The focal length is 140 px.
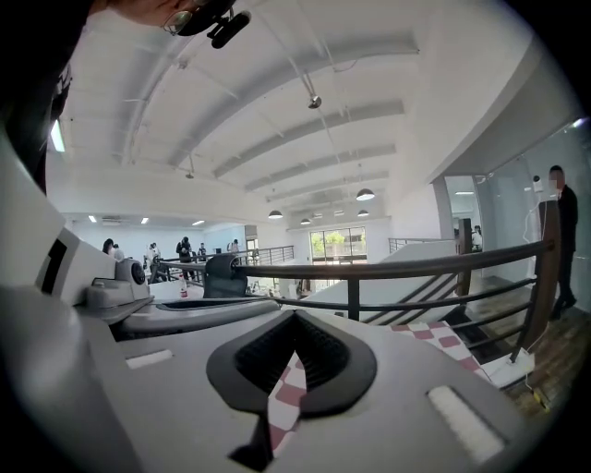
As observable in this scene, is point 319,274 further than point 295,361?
Yes

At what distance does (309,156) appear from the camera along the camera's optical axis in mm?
3830

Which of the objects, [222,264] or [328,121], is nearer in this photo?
[222,264]

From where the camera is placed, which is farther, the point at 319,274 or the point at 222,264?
the point at 222,264

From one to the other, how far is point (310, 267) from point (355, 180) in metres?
5.062

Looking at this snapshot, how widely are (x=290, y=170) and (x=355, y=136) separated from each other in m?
2.314

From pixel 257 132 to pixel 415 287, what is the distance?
14.166ft

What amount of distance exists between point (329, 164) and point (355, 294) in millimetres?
4208

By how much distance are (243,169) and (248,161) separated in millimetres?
671

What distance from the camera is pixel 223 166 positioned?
379.7 cm

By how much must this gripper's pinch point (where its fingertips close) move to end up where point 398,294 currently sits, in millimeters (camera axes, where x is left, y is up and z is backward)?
(-1508, -763, -1606)

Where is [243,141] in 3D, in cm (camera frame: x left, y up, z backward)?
(132.4, 241.7, -293.8)

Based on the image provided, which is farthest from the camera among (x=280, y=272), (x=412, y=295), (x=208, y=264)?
(x=412, y=295)

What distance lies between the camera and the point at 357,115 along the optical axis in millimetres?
2234

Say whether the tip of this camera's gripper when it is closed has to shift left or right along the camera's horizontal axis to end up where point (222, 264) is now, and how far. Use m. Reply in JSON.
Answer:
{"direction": "left", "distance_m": 0.516}

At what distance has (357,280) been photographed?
2.207 ft

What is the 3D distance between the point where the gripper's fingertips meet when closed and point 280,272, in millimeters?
754

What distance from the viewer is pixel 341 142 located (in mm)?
3164

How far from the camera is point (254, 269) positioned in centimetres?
92.3

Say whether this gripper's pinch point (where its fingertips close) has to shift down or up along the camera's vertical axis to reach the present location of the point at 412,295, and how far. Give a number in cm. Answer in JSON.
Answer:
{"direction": "down", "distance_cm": 78.9}

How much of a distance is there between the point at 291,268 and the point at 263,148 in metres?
3.583

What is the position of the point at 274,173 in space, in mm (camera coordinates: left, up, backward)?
(769, 2312, -4605)

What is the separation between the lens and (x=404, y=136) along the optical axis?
7.764 ft

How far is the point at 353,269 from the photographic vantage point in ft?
2.198

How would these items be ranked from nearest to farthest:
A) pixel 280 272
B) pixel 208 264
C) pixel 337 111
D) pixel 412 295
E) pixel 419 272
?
pixel 419 272 → pixel 280 272 → pixel 208 264 → pixel 412 295 → pixel 337 111

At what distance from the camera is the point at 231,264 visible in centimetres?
88.5

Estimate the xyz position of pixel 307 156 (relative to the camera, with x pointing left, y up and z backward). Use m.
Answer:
(-0.341, 2.472, -3.824)
